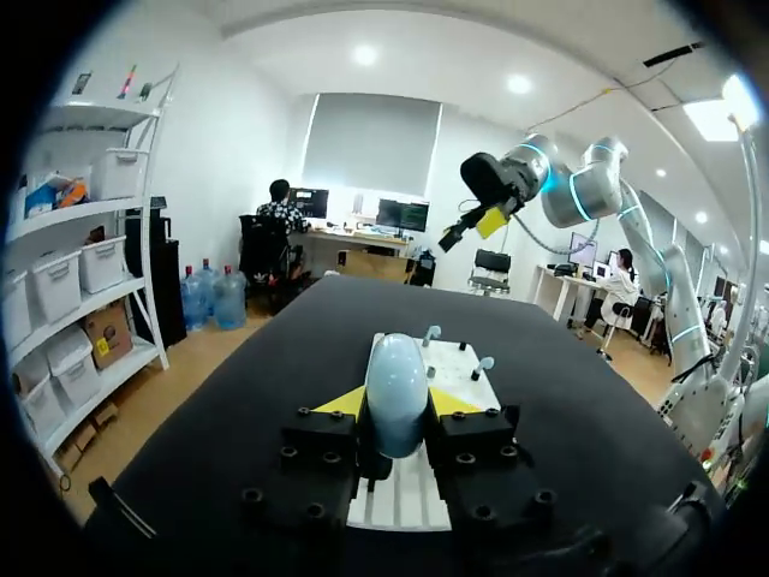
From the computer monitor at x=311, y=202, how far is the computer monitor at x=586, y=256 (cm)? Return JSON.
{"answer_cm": 325.3}
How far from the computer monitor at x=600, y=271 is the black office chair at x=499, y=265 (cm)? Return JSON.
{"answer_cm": 163.4}
